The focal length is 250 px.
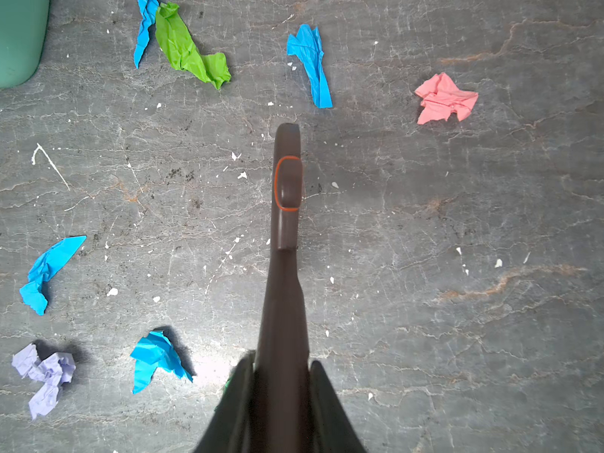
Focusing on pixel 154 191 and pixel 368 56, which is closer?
pixel 154 191

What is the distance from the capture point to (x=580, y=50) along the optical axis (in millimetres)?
346

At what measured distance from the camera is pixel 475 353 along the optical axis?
30.4 centimetres

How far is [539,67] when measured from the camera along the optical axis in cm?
34.1

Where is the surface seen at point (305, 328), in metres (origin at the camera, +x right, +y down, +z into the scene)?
(0.001, 0.038, 0.102)

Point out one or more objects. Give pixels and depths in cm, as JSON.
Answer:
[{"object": "brown brush", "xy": [287, 234], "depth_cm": 14.9}]

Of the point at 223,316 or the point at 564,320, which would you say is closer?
the point at 223,316

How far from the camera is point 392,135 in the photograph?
0.319 metres

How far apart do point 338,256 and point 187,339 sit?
7.69 inches

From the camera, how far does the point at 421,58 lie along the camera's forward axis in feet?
1.083

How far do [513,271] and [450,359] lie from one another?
120 mm

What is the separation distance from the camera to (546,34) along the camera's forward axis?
345mm

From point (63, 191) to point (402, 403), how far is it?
0.458 metres

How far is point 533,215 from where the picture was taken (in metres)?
0.324

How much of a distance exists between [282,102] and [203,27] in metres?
0.136

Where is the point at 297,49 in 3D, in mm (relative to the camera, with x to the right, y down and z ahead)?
(-7, -194, 297)

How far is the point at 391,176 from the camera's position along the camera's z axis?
314 mm

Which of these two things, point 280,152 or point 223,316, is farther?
point 223,316
